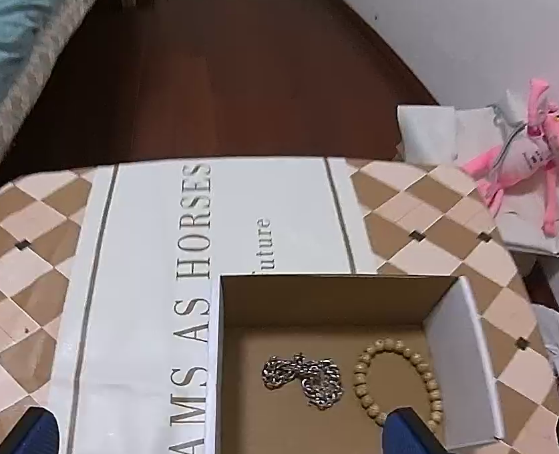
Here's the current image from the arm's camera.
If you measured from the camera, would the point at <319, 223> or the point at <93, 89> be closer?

The point at <319, 223>

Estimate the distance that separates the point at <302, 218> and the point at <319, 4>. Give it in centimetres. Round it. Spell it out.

Two hundred thirteen centimetres

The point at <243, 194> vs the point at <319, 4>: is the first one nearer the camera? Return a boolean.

True

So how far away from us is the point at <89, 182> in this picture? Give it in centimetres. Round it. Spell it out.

Forty centimetres

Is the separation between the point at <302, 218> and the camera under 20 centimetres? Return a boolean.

False

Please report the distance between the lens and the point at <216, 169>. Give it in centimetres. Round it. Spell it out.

Forty-three centimetres

